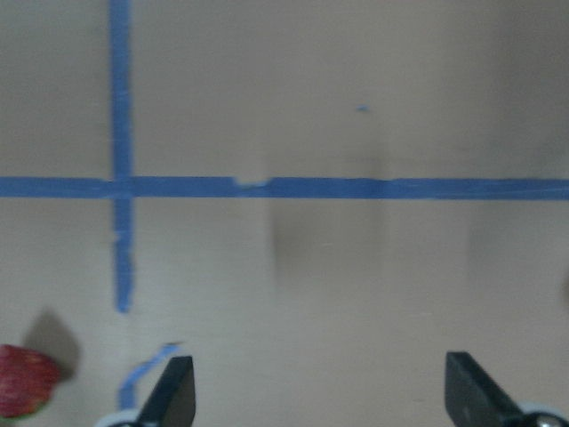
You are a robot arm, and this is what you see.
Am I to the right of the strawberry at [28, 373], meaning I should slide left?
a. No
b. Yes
b
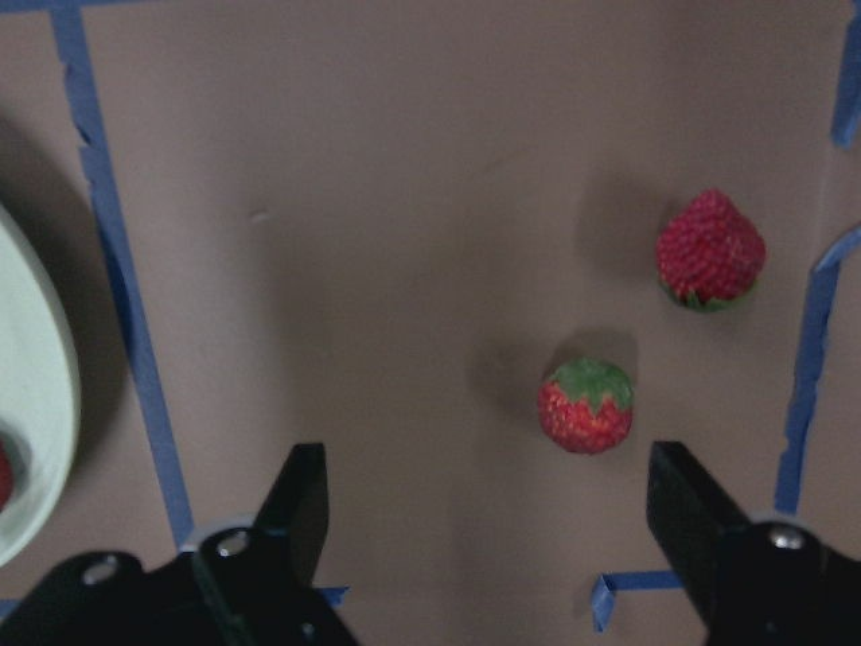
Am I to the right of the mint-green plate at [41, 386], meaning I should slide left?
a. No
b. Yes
b
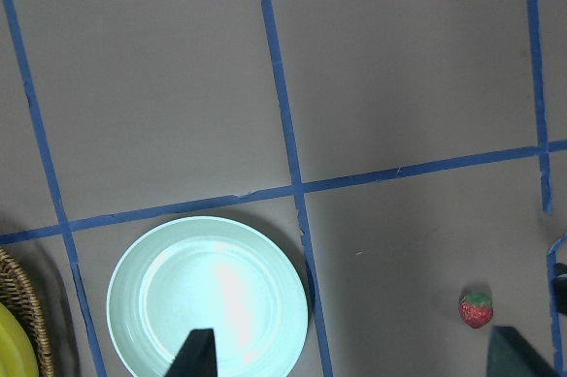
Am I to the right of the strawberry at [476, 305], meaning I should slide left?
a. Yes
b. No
b
